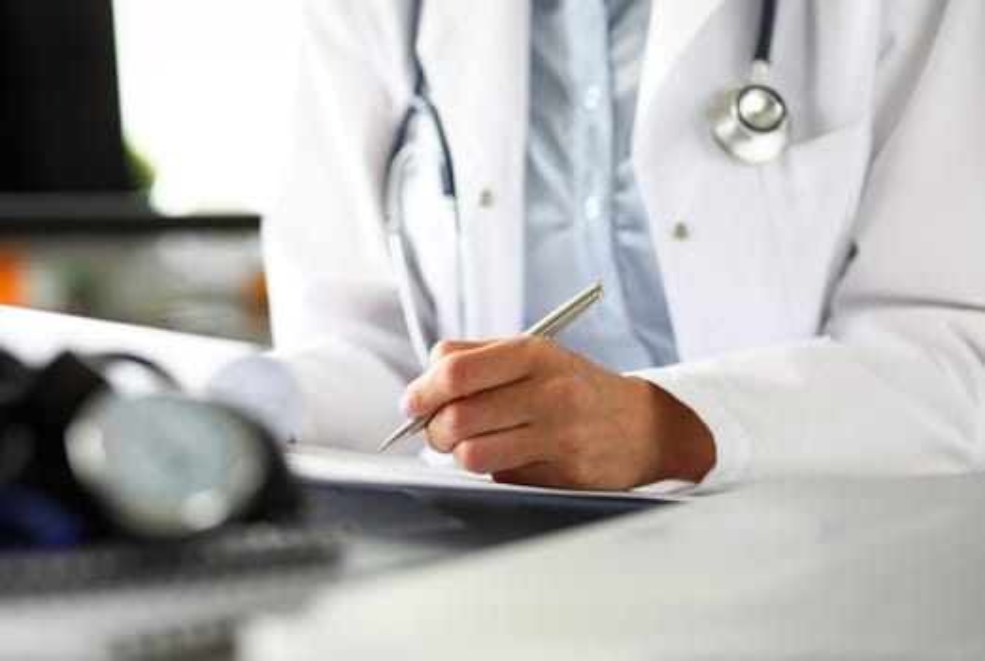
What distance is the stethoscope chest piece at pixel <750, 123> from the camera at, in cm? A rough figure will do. 107
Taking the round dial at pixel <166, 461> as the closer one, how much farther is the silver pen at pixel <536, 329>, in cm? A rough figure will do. 33
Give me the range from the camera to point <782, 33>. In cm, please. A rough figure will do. 110
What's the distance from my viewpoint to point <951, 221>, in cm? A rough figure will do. 103
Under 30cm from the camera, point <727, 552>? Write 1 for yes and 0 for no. 0
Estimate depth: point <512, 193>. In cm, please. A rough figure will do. 116
